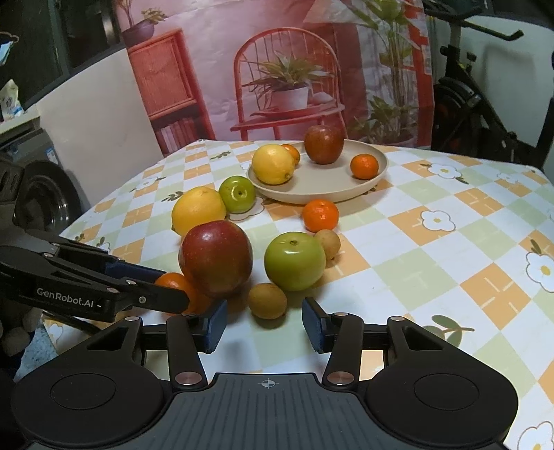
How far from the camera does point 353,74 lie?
82.5cm

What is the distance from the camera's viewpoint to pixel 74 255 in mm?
169

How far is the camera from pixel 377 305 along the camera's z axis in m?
0.175

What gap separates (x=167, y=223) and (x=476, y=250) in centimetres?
37.3

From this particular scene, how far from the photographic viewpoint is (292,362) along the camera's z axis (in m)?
0.157

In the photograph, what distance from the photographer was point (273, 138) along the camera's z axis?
94.2 centimetres

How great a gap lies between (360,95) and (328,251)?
3.158 feet

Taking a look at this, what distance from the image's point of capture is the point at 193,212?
0.259m

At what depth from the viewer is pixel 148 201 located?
16.61 inches

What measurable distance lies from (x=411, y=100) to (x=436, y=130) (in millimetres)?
268

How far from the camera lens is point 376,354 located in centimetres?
13.9

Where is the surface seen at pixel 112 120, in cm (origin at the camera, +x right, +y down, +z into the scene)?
(-74.2, -58.8, 99.3)

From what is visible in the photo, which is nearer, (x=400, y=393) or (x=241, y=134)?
(x=400, y=393)

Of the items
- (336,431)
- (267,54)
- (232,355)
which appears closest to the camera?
(336,431)

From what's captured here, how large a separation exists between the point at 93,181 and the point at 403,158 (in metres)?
1.396

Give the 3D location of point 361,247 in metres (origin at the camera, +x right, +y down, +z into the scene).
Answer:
(0.089, 0.005, 0.227)

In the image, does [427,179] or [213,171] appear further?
[213,171]

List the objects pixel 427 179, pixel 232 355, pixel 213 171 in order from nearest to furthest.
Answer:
pixel 232 355 → pixel 427 179 → pixel 213 171

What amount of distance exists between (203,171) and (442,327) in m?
0.452

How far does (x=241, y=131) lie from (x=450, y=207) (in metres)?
0.817

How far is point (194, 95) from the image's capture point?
2.565 feet

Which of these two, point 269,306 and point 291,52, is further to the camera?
point 291,52

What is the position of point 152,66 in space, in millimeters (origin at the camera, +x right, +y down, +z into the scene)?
(-390, -609, 680)
